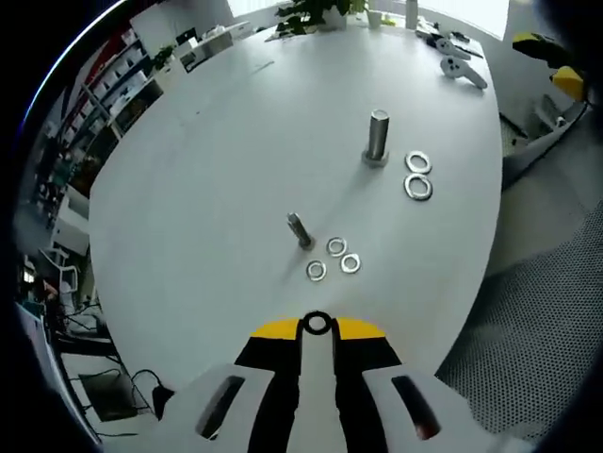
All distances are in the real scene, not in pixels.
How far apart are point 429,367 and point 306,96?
0.418m

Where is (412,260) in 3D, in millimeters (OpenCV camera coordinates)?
(95, 30, 177)

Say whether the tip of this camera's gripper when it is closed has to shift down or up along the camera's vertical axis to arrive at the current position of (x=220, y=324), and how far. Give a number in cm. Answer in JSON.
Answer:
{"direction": "down", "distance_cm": 5.1}

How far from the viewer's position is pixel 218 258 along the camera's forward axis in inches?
8.22

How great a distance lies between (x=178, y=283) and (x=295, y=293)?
0.157m

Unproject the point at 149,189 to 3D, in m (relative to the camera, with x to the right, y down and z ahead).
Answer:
(-0.325, -0.081, 0.286)

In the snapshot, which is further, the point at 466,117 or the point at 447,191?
the point at 466,117

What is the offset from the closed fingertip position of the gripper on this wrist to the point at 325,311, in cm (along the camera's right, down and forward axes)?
(1.3, 2.5, 4.9)

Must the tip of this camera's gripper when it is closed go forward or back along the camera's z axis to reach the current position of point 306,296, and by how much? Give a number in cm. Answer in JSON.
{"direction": "forward", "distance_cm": 5.7}

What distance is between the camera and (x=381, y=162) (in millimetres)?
213

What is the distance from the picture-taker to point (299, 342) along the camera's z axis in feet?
0.263

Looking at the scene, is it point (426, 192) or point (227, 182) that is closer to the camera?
point (426, 192)

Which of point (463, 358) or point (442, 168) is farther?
point (442, 168)

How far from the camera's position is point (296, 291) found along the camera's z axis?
184 mm

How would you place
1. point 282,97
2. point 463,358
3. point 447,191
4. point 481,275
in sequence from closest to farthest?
1. point 463,358
2. point 481,275
3. point 447,191
4. point 282,97

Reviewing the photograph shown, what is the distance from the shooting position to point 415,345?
0.147 m

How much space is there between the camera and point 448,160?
20.9 cm

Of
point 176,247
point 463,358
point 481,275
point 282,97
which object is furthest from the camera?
point 282,97

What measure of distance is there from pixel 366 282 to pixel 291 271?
7.3 centimetres

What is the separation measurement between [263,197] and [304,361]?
18.3 centimetres

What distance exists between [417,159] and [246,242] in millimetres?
228

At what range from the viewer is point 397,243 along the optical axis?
0.185 meters

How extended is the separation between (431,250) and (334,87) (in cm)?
31.6

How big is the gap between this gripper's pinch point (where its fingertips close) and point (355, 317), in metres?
0.066

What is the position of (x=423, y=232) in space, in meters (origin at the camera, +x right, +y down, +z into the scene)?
(0.113, 0.003, 0.184)

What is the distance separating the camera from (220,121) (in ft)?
1.024

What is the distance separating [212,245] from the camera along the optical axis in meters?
0.216
